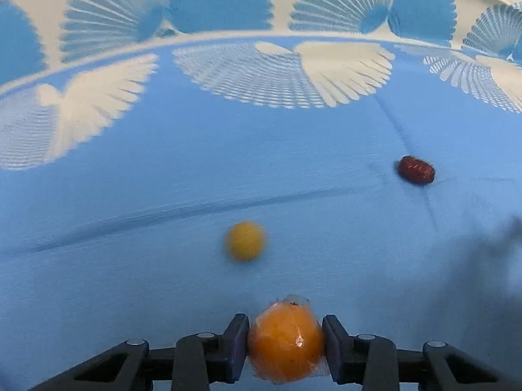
Query: If the blue cloth at (123, 197) were pushed to the right in the image, would it end up nearer the photo's centre?
Result: yes
Query: Which is horizontally closer to the left edge of the image, the yellow ball-shaped fruit at (245, 240) or the dark red date?
Result: the yellow ball-shaped fruit
Query: In Hebrew reading order, which of the dark red date or the yellow ball-shaped fruit at (245, 240) would be read last?
Result: the yellow ball-shaped fruit
